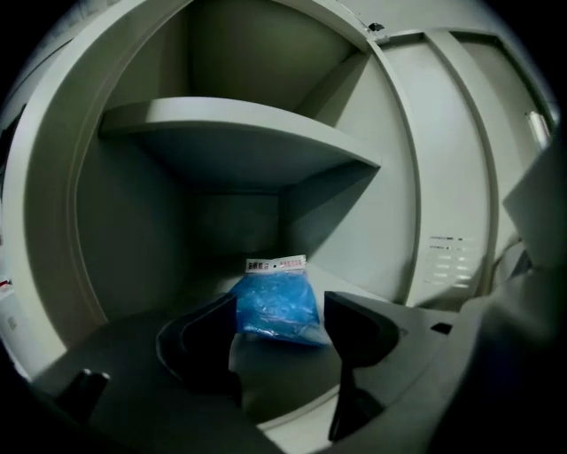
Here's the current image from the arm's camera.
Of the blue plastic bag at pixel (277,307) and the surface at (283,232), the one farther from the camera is the surface at (283,232).
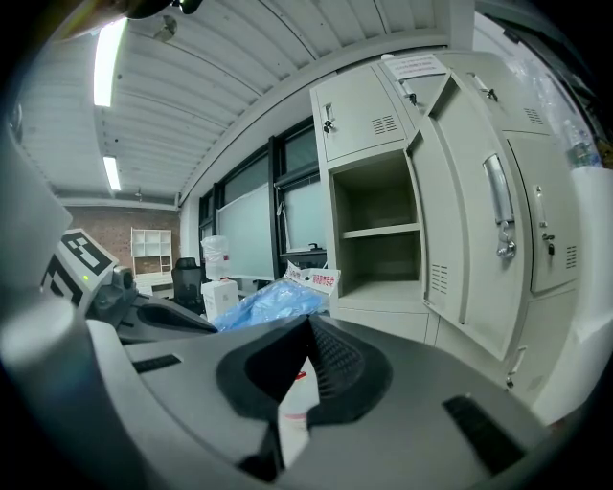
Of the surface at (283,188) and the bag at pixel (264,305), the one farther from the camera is the surface at (283,188).
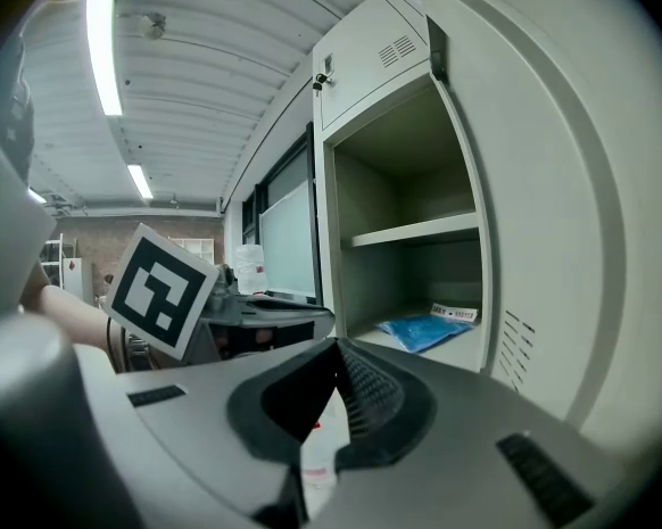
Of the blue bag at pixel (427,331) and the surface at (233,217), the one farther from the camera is the surface at (233,217).
